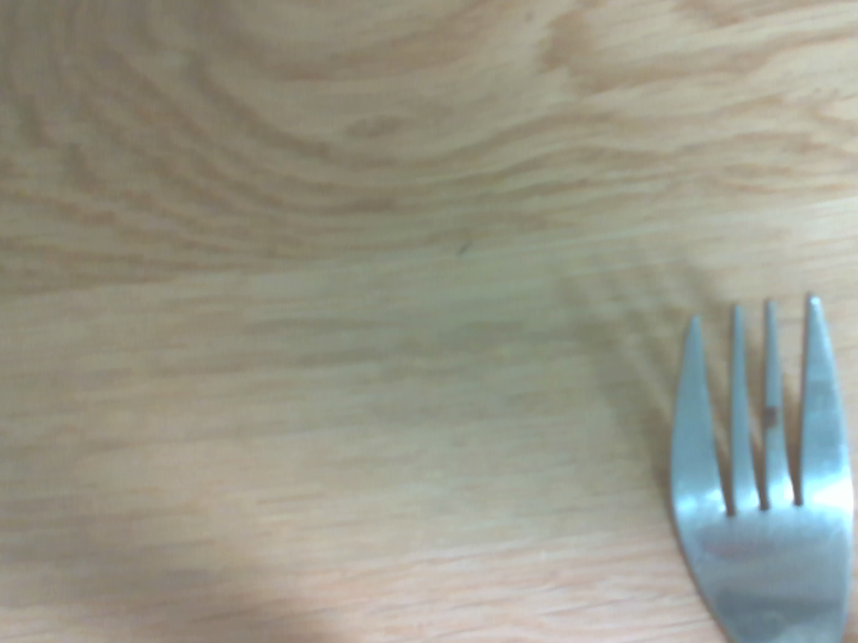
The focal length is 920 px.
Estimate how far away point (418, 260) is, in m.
0.152
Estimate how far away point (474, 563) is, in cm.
15.1
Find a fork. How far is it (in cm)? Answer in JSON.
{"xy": [767, 551], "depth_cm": 14.8}
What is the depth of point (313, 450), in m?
0.152
